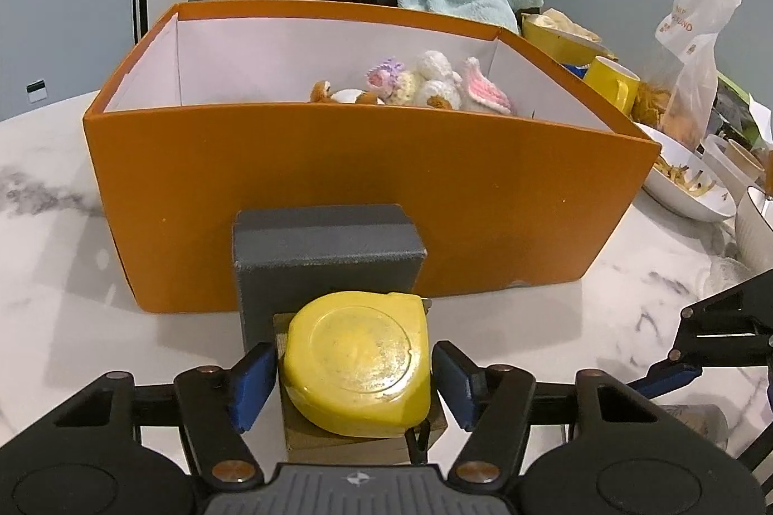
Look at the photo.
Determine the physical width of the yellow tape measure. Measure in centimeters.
roughly 4.7 cm

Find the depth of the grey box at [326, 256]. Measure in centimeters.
roughly 15.3 cm

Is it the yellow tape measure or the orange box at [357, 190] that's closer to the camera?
the yellow tape measure

